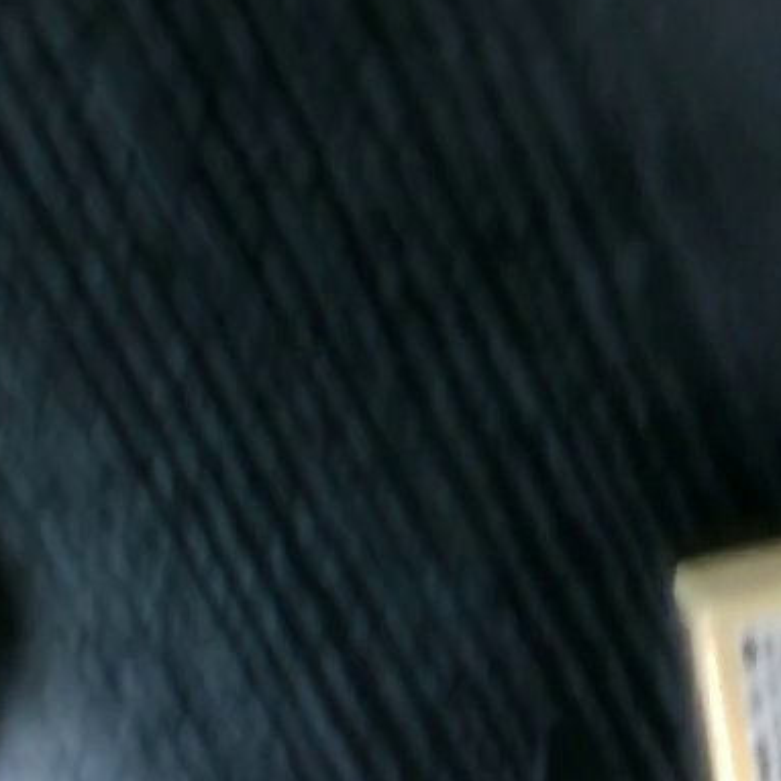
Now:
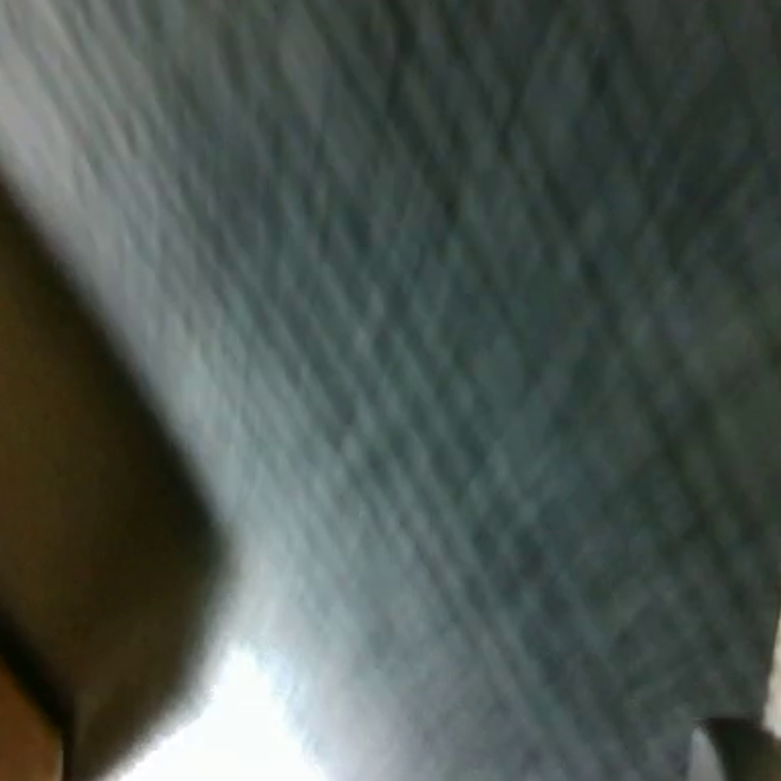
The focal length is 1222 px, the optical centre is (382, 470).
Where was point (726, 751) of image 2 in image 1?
on the gripper
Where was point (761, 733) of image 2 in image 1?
on the gripper
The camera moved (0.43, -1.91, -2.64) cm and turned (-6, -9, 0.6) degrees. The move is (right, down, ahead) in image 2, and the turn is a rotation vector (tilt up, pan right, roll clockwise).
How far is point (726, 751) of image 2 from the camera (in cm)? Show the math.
Match in image 1: it moves with the camera, so can't triangulate
Depth by eye ≈ 10.5 cm
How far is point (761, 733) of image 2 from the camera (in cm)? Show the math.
Match in image 1: it moves with the camera, so can't triangulate
Depth by eye ≈ 11.0 cm
